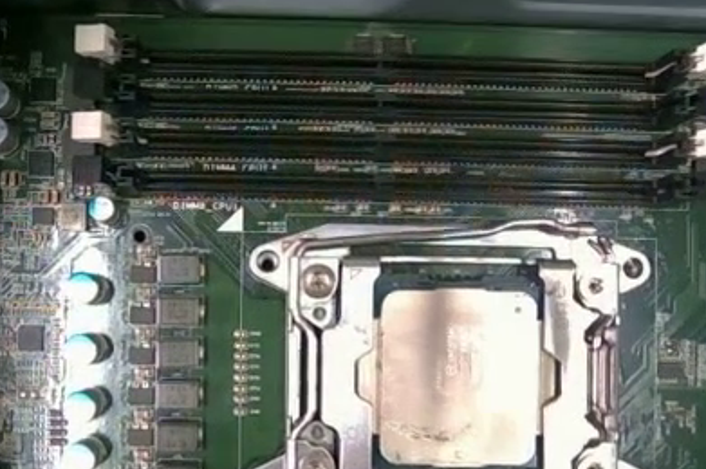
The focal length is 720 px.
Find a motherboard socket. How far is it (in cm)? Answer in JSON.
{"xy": [309, 385], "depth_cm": 18.0}
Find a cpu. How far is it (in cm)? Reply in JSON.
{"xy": [454, 385], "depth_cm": 17.7}
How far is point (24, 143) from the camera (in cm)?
18.3
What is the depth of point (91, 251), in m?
0.183
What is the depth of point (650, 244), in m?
0.188
